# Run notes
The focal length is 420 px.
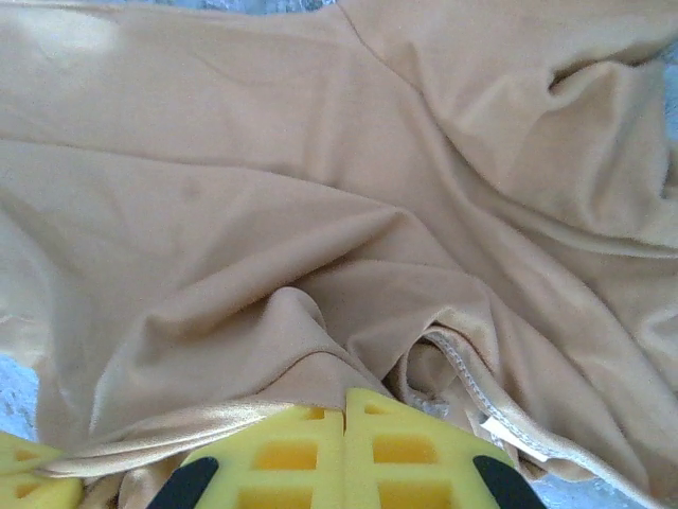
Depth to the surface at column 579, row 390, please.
15.6 cm.
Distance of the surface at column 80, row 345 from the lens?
21.9 cm.
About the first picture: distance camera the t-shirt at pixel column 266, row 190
19.6 cm.
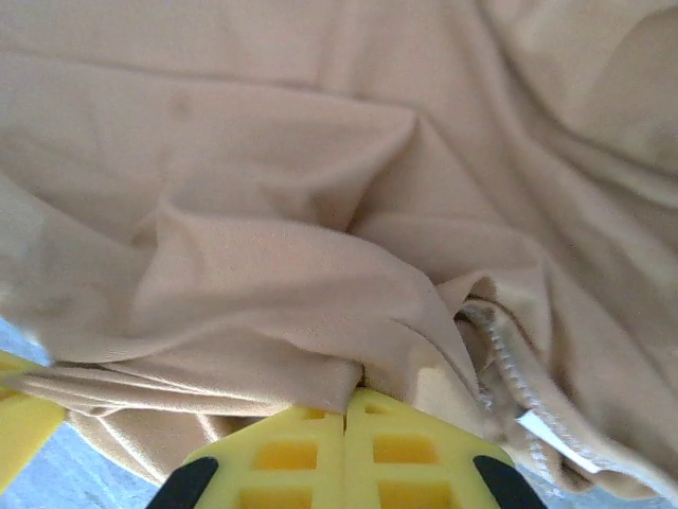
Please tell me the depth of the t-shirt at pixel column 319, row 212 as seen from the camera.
13.6 cm.
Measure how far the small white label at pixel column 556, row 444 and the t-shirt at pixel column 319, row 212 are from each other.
10.1 cm.
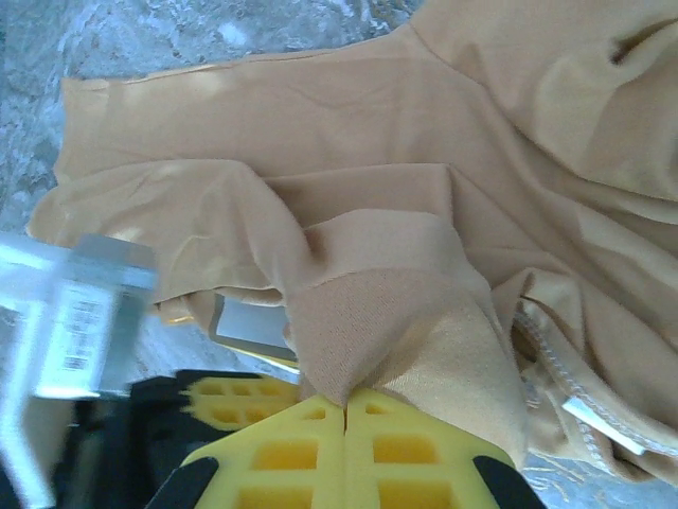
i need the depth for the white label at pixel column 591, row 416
14.6 cm.
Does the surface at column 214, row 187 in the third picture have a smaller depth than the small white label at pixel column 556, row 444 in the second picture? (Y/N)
N.
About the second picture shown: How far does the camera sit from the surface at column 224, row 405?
9.5 cm.
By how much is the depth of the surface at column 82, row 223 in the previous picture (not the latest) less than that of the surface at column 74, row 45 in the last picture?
23.8 cm.
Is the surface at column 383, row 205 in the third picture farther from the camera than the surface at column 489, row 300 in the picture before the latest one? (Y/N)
Y.
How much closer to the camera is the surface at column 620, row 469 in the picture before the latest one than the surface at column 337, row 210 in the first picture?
6.7 cm.
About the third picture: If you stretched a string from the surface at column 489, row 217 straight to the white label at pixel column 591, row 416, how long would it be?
8.8 cm.
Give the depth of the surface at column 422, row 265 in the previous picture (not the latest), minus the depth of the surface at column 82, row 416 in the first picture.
-8.1 cm.
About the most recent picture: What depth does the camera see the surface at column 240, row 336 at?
26.4 cm.
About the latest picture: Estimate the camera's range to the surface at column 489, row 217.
18.8 cm.
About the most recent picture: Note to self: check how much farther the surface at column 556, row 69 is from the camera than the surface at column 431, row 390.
7.6 cm.
